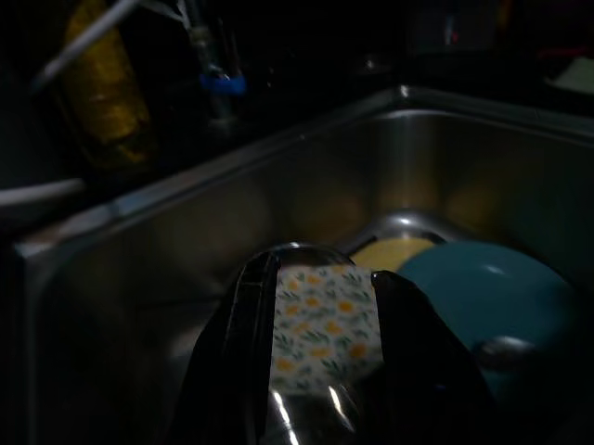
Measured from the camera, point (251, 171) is 45 centimeters away.
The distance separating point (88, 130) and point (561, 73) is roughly 54 centimeters.
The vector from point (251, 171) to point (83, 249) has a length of 20 centimeters.
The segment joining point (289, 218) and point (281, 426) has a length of 26 centimeters.
